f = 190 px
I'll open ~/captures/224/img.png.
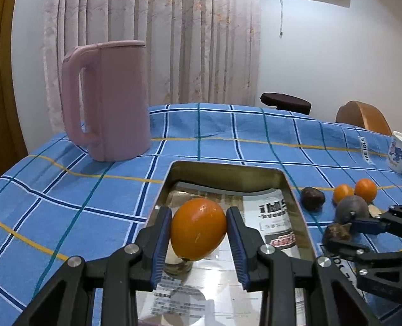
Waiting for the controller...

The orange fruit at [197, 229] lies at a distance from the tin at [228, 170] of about 15 cm.
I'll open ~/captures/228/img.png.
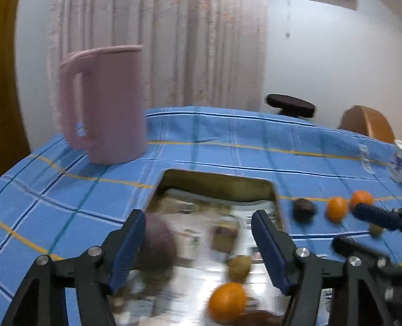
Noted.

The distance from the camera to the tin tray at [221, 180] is 25 cm.
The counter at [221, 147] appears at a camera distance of 41 cm.
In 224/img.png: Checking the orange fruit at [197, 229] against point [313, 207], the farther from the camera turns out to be point [313, 207].
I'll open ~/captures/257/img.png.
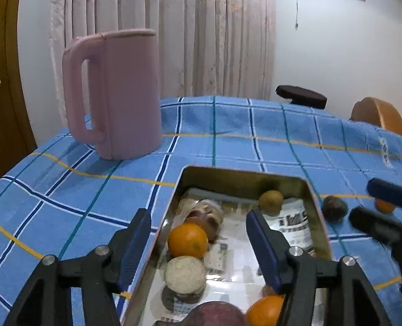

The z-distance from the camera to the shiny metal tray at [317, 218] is 16 cm.
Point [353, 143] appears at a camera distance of 36 cm.
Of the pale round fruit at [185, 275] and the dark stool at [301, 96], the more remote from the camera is the dark stool.
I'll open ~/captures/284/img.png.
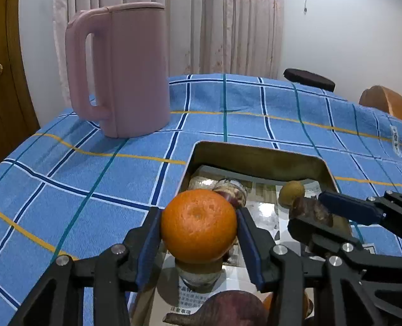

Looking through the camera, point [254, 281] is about 7 cm away.
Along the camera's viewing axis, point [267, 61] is 194 cm out.
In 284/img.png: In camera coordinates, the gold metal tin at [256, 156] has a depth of 21 cm.
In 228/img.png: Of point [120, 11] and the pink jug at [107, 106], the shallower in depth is the pink jug at [107, 106].
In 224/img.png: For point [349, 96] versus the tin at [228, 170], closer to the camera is the tin at [228, 170].
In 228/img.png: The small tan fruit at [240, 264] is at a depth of 16 cm.
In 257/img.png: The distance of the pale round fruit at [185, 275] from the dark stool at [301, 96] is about 215 cm.
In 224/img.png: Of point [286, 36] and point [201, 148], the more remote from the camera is point [286, 36].
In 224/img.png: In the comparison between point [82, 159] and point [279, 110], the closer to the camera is point [82, 159].
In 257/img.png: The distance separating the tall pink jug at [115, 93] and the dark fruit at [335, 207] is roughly 34 cm.
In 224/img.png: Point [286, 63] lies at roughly 218 cm from the camera.
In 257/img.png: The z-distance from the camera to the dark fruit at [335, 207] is 20 cm.
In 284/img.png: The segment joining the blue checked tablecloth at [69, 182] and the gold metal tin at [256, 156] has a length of 23 cm.
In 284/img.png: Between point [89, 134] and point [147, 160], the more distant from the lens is point [89, 134].
